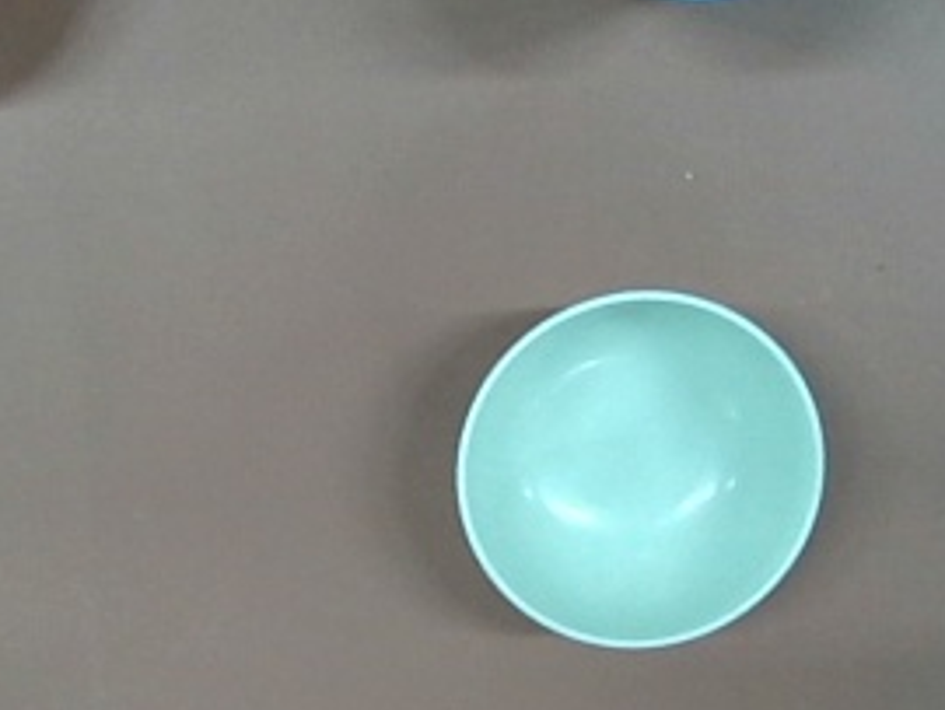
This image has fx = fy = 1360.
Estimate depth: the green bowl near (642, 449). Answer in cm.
54.7 centimeters
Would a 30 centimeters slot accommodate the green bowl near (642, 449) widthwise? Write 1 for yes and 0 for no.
1
